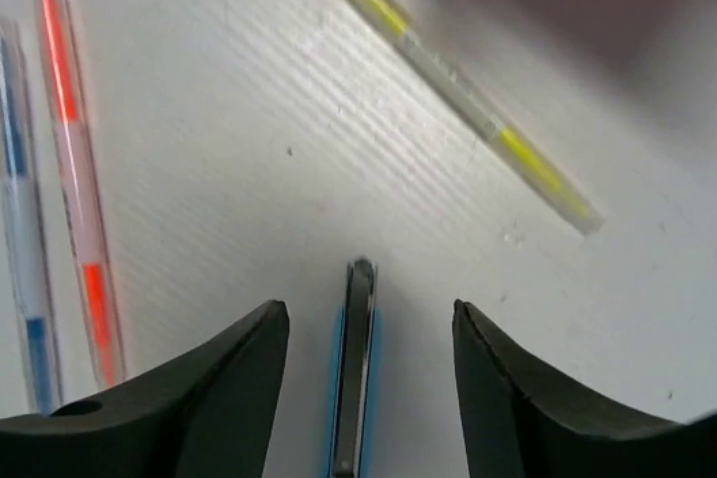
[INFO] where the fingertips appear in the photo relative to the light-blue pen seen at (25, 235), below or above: below
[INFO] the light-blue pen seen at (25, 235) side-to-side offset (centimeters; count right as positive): -12.1
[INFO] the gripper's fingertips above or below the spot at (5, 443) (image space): above
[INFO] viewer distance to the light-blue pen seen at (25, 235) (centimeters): 18.3
